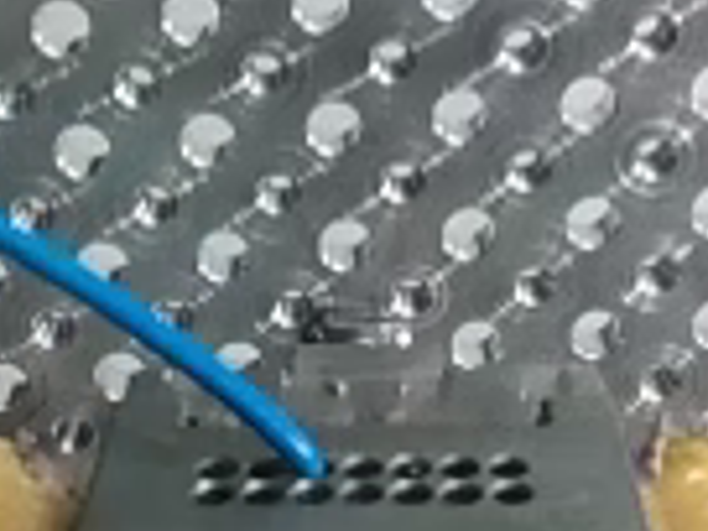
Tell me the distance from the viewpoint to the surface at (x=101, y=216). about 9.9 inches
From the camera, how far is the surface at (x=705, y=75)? about 9.6 inches
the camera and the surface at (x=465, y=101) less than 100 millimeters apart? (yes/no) no
